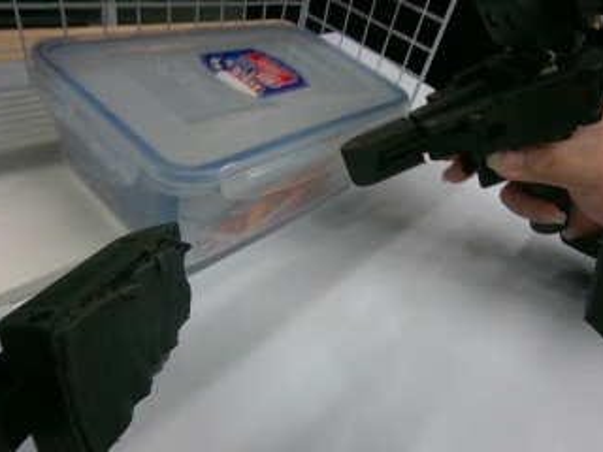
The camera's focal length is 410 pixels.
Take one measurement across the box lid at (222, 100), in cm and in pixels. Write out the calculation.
True span ≈ 18.1 cm
Endpoints: (93, 109), (399, 88)
Span in pixels = √((399 - 93)² + (109 - 88)²) = 307 px
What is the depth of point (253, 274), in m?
0.240
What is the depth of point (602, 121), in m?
0.211
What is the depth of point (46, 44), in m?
0.205
